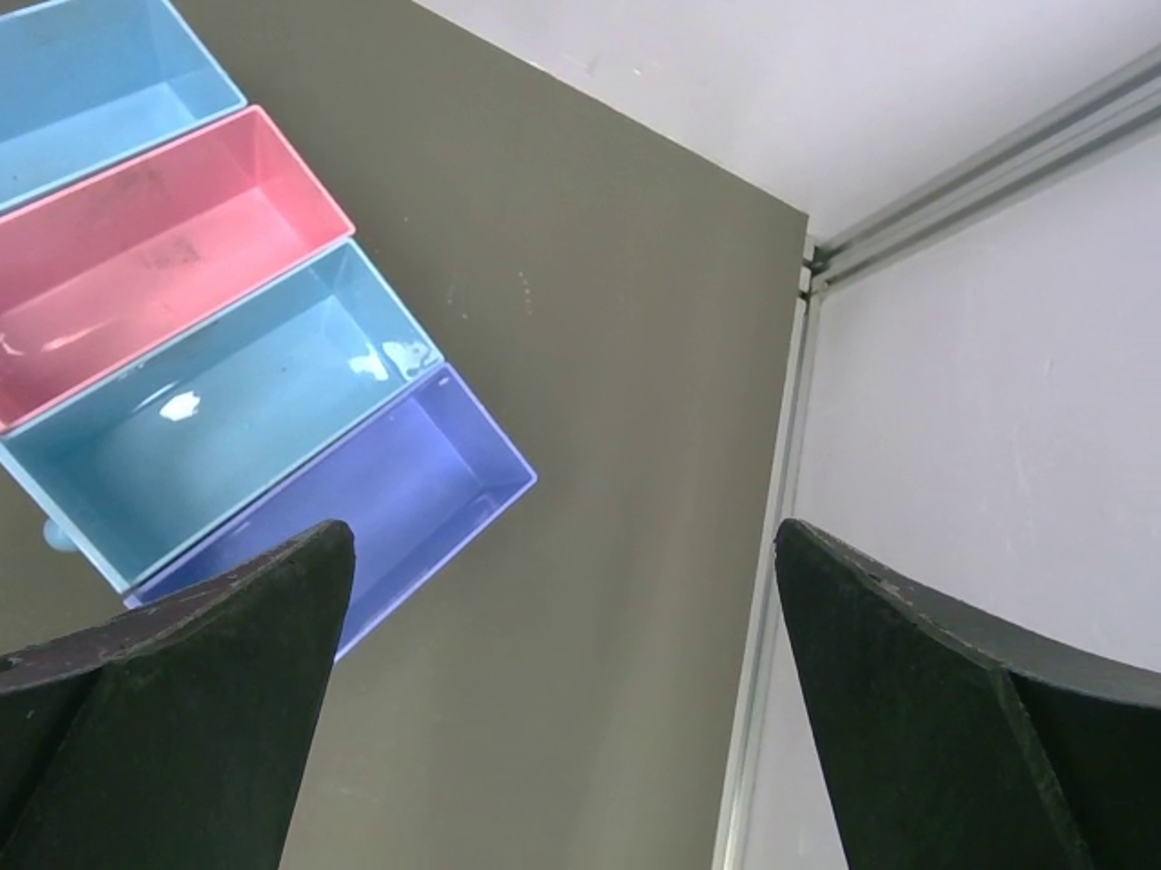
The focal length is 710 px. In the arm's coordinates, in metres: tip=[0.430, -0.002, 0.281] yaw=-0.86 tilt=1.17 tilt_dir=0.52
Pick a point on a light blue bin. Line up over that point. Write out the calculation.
Light blue bin: pixel (151, 457)
Going straight down, the gripper lands at: (372, 588)
Error right in the image ≈ -0.107 m
Error up in the image ≈ 0.062 m
Image right, in the arm's axes = (cos(yaw), sin(yaw)) = (cos(-0.86), sin(-0.86)) = (0.652, -0.758)
Image up, in the arm's axes = (-sin(yaw), cos(yaw)) = (0.758, 0.652)
Move = error right × image right + error up × image up = -0.107 × (0.652, -0.758) + 0.062 × (0.758, 0.652) = (-0.023, 0.122) m
Target = tip + move = (0.430, -0.002) + (-0.023, 0.122) = (0.407, 0.120) m
Length of the move = √((-0.023)² + 0.122²) = 0.124 m
Lined up to begin with (within 0.02 m)? 0.124 ≥ 0.02, so no
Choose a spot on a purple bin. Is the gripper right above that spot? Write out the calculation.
Purple bin: pixel (418, 479)
Going straight down, the gripper lands at: (372, 588)
Error right in the image ≈ 0.024 m
Error up in the image ≈ 0.062 m
Image right, in the arm's axes = (cos(yaw), sin(yaw)) = (cos(-0.86), sin(-0.86)) = (0.652, -0.758)
Image up, in the arm's axes = (-sin(yaw), cos(yaw)) = (0.758, 0.652)
Move = error right × image right + error up × image up = 0.024 × (0.652, -0.758) + 0.062 × (0.758, 0.652) = (0.063, 0.022) m
Target = tip + move = (0.430, -0.002) + (0.063, 0.022) = (0.493, 0.020) m
Length of the move = √(0.063² + 0.022²) = 0.067 m
Lined up (within 0.02 m)? 0.067 ≥ 0.02, so no
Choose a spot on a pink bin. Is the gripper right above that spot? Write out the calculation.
Pink bin: pixel (131, 254)
Going straight down, the gripper lands at: (372, 588)
Error right in the image ≈ -0.129 m
Error up in the image ≈ 0.164 m
Image right, in the arm's axes = (cos(yaw), sin(yaw)) = (cos(-0.86), sin(-0.86)) = (0.652, -0.758)
Image up, in the arm's axes = (-sin(yaw), cos(yaw)) = (0.758, 0.652)
Move = error right × image right + error up × image up = -0.129 × (0.652, -0.758) + 0.164 × (0.758, 0.652) = (0.040, 0.205) m
Target = tip + move = (0.430, -0.002) + (0.040, 0.205) = (0.470, 0.203) m
Length of the move = √(0.040² + 0.205²) = 0.209 m
Lined up (within 0.02 m)? 0.209 ≥ 0.02, so no
